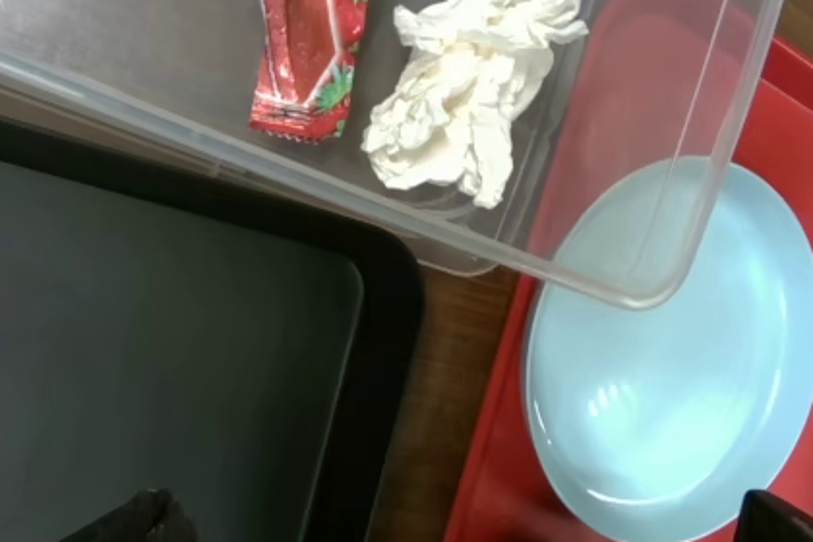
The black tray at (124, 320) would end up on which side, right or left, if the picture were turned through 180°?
right
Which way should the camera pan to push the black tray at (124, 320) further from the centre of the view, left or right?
right
